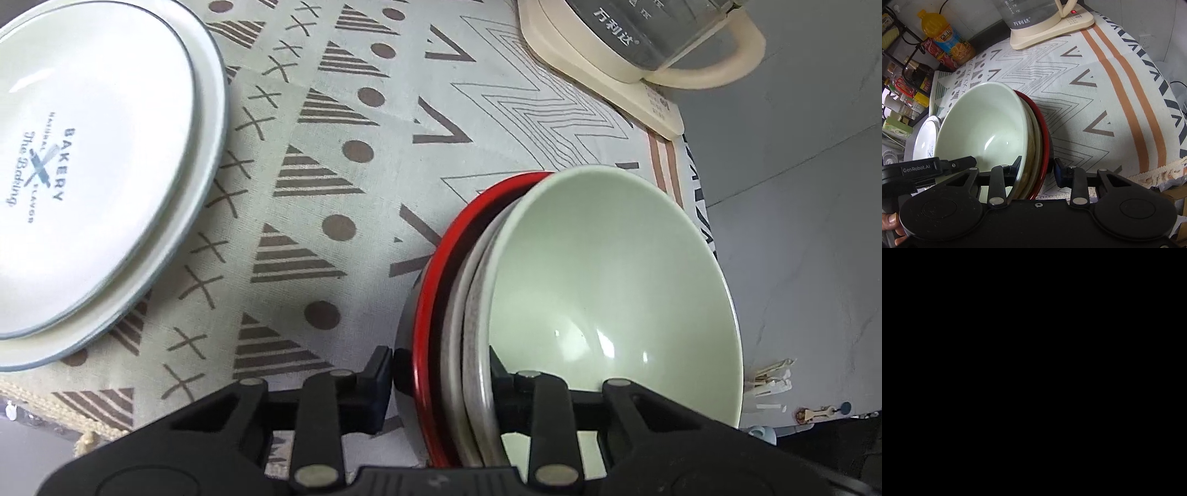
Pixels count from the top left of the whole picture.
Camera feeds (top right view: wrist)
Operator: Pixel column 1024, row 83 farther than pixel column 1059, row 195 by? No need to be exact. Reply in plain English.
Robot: With pixel column 1059, row 195 set to zero depth, pixel column 1024, row 83 sits at 4 in.
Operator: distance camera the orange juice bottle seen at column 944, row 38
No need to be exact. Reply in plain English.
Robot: In camera coordinates, the orange juice bottle seen at column 944, row 38 has a depth of 12 in.
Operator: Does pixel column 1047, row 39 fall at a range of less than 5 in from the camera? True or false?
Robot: False.
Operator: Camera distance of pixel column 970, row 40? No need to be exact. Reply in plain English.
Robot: Pixel column 970, row 40 has a depth from the camera of 16 in.
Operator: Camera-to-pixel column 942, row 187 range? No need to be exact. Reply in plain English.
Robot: The camera is separated from pixel column 942, row 187 by 2 in.
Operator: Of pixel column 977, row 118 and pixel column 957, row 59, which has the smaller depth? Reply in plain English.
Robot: Of pixel column 977, row 118 and pixel column 957, row 59, the camera is closer to pixel column 977, row 118.
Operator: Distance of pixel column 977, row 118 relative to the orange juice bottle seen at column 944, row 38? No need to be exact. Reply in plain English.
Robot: The Euclidean distance from the orange juice bottle seen at column 944, row 38 to pixel column 977, row 118 measures 14 in.
